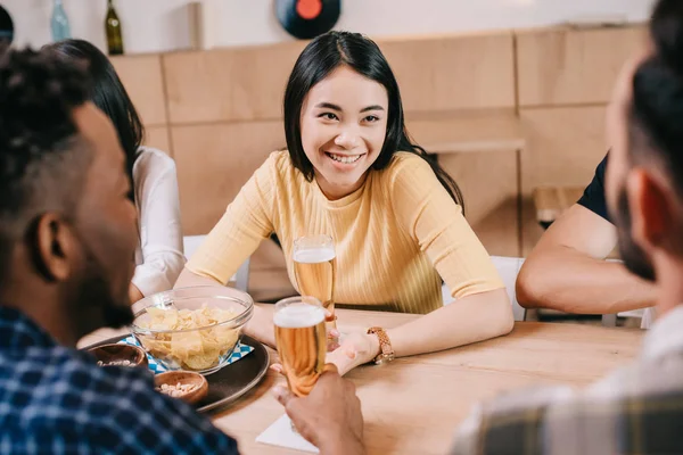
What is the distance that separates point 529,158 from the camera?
10.9 ft

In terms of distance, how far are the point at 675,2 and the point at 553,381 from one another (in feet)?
2.50

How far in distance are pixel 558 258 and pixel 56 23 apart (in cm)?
318

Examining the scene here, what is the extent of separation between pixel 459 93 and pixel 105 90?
1.82 meters

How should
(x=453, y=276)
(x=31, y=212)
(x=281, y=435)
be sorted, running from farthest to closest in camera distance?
(x=453, y=276)
(x=281, y=435)
(x=31, y=212)

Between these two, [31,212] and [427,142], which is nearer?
[31,212]

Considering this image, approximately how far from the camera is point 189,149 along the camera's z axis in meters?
3.64

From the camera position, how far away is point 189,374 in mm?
1169

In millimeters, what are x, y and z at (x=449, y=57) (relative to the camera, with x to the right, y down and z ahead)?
(531, -840, 3279)

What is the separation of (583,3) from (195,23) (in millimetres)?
1996

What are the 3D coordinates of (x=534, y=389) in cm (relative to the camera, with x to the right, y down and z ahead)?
(17, 14, 59)

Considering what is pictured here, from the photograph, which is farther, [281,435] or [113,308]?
[281,435]

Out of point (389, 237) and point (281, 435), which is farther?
point (389, 237)

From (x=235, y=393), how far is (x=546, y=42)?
2.59 m

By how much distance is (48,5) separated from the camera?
3.81 m

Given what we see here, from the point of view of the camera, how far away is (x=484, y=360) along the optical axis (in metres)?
1.29

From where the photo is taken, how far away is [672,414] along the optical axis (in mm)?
506

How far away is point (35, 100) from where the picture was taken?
0.68 metres

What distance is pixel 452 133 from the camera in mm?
3113

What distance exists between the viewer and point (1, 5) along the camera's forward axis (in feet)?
12.5

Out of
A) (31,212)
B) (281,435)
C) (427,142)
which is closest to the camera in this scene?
(31,212)

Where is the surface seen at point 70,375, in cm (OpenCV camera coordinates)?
(-25, 14, 62)

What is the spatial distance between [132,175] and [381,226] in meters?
0.90
